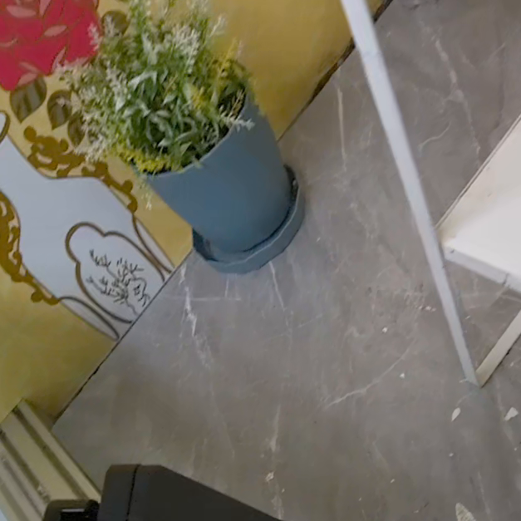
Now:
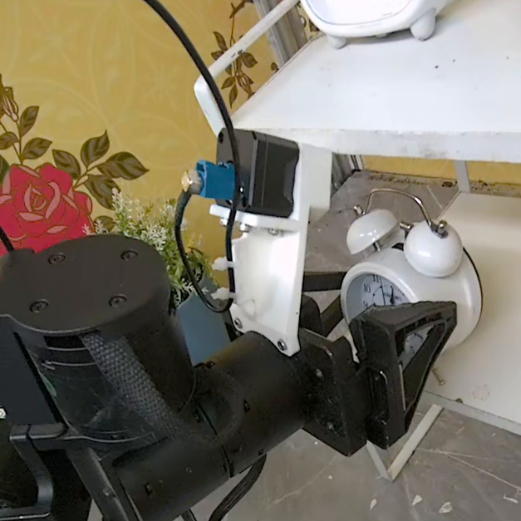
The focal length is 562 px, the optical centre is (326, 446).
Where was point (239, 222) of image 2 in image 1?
moved
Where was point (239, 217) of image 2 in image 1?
moved
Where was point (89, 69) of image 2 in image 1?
out of view
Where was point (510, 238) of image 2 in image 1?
out of view
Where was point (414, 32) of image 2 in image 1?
out of view
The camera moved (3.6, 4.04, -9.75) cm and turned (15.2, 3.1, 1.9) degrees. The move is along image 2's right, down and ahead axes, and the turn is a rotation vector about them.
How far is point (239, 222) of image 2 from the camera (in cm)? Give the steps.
Same point in image 1: it moved, so can't triangulate
Depth by eye ≈ 24.0 cm
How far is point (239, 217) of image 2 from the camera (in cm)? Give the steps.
Same point in image 1: it moved, so can't triangulate
Depth by eye ≈ 23.9 cm
